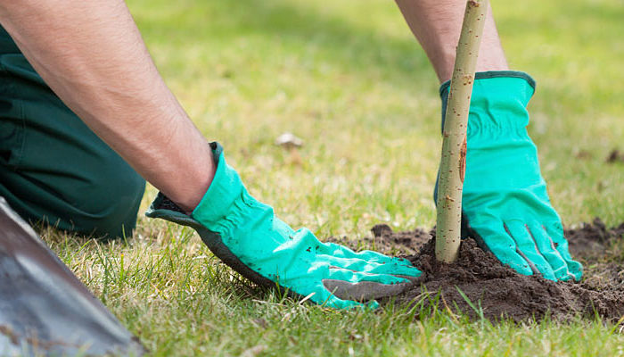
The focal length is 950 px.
Question: how far apart the point at (491,304) and the point at (121,296)
(Unit: cm) Roughly is fine.
Answer: about 36 centimeters

Question: Say the depth of the point at (491,304). (Unit: cm) Roughly is fine.
Answer: about 93 centimeters

Question: Could you estimate how far the point at (121,296) is from the camera? (Unit: cm) Roughly is fine.
Answer: about 91 centimeters

